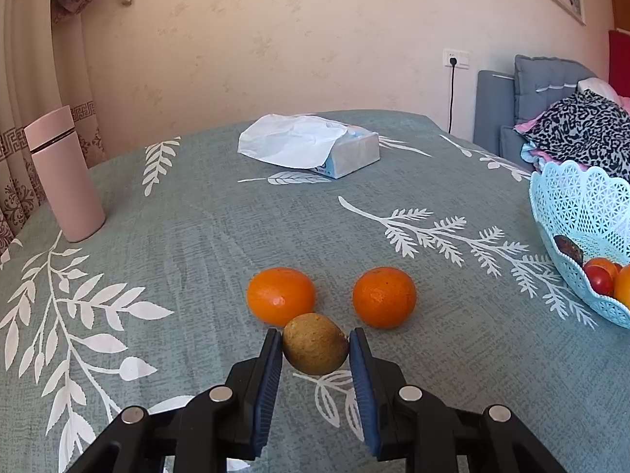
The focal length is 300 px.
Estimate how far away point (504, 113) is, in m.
1.190
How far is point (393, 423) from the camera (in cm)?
7.1
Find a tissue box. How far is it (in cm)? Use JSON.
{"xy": [354, 150], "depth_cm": 33.9}
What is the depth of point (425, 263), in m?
0.224
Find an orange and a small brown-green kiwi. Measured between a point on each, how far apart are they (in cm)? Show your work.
Orange: pixel (384, 292), depth: about 16.3 cm
Small brown-green kiwi: pixel (314, 342), depth: about 11.4 cm
Gap in the image plane: about 4.2 cm
Depth gap = 16.3 - 11.4 = 4.9 cm
Total distance = sqrt(gap in the image plane^2 + depth gap^2) = sqrt(4.2^2 + 4.9^2) = 6.5 cm
